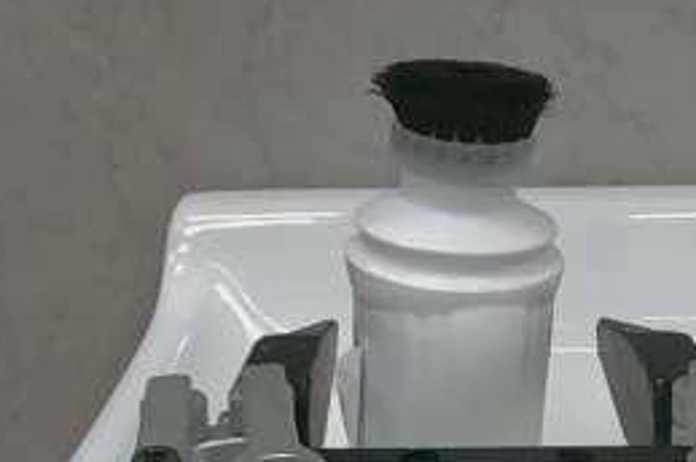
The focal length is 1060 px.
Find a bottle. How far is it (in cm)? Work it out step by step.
Position in the image: (452, 259)
Opposite edges: (348, 252), (557, 252)
Apparent size = 557 - 348 = 209 px
True size ≈ 3.7 cm
Depth = focal length × true size / apparent size = 1060 × 3.7 / 209 = 18.8 cm
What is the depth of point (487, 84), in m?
0.183
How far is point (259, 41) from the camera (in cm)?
38.2
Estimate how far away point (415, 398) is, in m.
0.185
